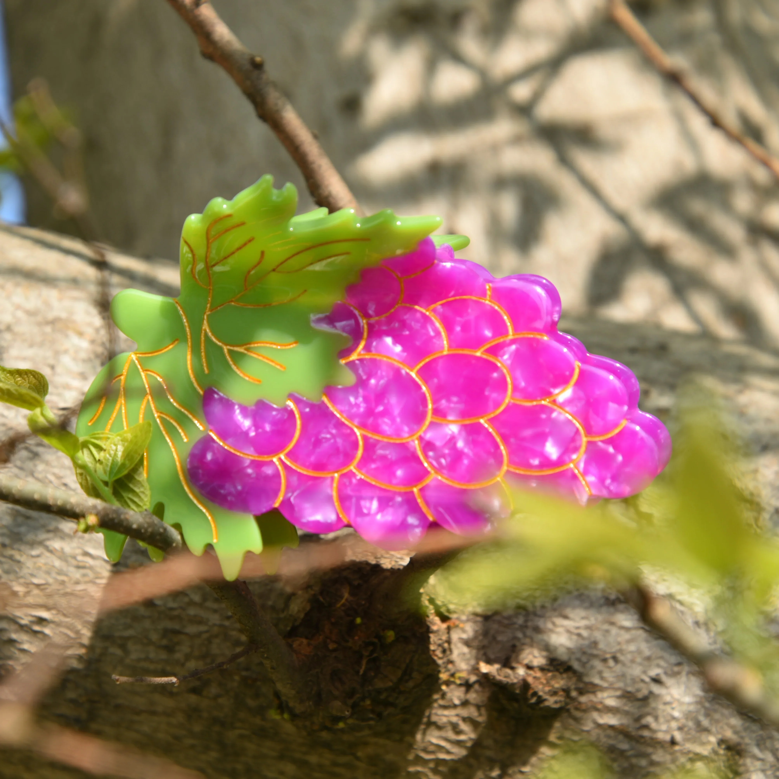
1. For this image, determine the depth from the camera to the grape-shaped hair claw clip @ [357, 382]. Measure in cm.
Estimated at 19.0 centimetres.
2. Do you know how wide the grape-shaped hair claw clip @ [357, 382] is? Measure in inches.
It measures about 2.1 inches.
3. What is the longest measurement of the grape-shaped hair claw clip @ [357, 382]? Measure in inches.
About 3.6 inches.
